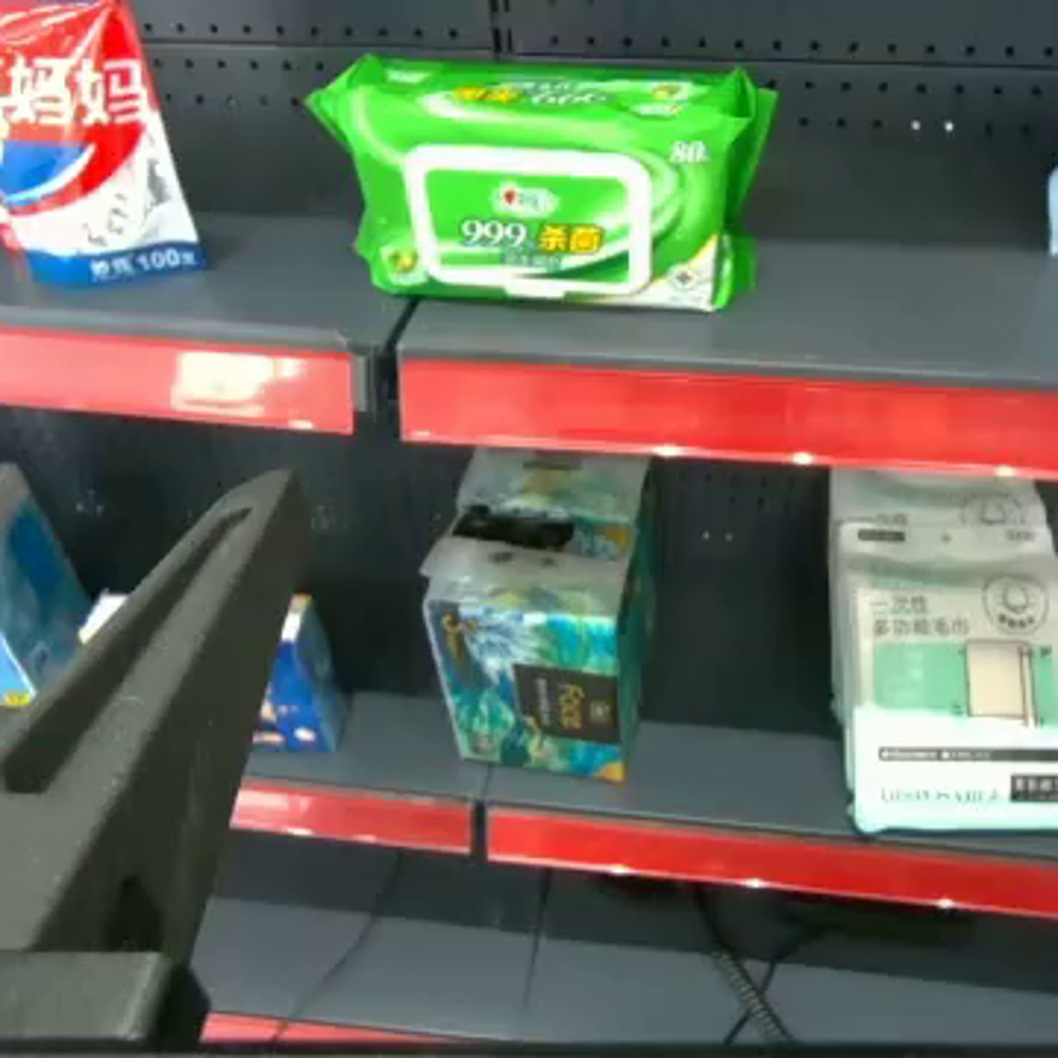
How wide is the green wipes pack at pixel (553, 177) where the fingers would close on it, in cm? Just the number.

10.4

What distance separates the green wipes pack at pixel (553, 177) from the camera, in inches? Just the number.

16.9

